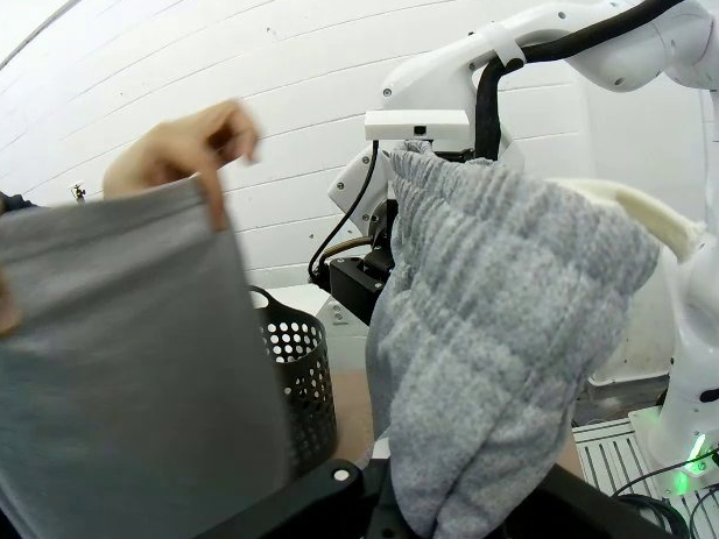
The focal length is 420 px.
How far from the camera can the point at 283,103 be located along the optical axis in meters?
1.630

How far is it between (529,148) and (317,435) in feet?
4.507

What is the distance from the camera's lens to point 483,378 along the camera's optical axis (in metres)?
0.076

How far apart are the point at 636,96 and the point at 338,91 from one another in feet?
3.965

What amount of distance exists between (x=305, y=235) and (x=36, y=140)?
1838 mm

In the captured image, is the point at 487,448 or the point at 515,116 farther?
the point at 515,116

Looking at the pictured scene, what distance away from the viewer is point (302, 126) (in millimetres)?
1644

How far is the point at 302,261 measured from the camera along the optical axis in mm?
1797

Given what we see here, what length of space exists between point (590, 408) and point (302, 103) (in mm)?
1813

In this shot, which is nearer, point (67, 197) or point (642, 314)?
point (642, 314)

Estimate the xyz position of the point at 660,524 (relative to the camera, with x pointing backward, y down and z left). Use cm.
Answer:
(-43.8, 39.1, -46.4)

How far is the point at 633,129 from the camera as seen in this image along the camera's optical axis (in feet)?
4.454

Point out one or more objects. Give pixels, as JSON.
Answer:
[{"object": "bunched waistband", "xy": [512, 214]}]

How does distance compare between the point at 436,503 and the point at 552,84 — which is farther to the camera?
the point at 552,84

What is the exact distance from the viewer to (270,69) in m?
1.593

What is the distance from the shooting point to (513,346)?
7.3cm

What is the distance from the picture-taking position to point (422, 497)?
0.259 feet

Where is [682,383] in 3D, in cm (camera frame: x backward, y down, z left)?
(-49.7, 17.4, -50.0)
